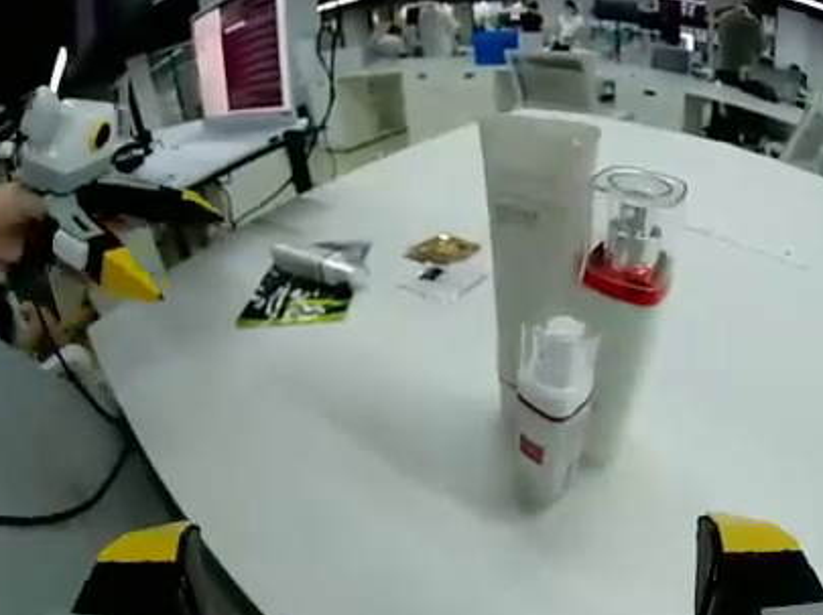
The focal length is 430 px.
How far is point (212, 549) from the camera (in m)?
0.216
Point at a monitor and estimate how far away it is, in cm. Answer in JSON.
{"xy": [240, 33], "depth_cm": 49.0}
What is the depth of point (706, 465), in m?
0.233
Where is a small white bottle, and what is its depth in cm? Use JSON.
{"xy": [557, 356], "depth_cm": 16.6}
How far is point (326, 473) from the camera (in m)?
0.260
